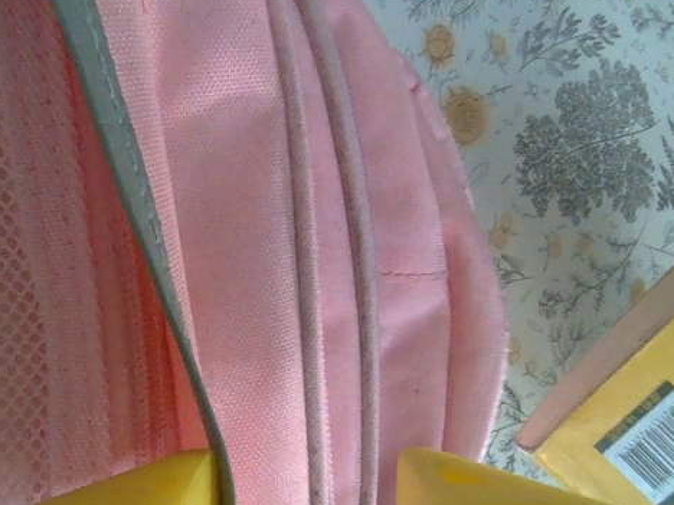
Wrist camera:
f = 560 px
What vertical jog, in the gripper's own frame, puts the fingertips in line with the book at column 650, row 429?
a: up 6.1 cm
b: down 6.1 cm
b: down 6.1 cm
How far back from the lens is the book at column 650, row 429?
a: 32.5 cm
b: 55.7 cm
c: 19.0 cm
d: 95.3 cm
c: 19.0 cm
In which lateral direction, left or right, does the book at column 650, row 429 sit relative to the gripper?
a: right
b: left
a: right
